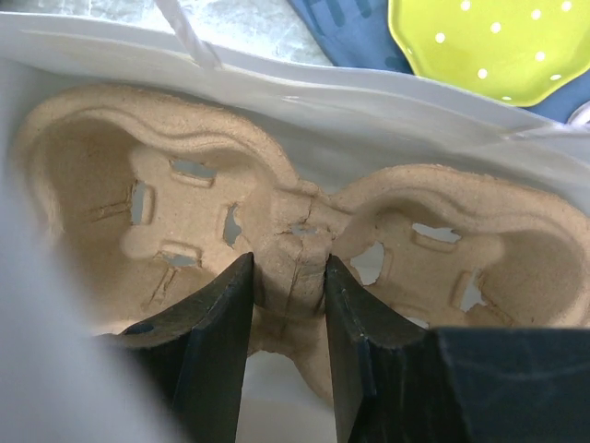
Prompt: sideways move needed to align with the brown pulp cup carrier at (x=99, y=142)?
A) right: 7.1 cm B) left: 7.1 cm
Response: B

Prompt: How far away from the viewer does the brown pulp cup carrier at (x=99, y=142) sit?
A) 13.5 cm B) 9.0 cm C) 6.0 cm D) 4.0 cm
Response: A

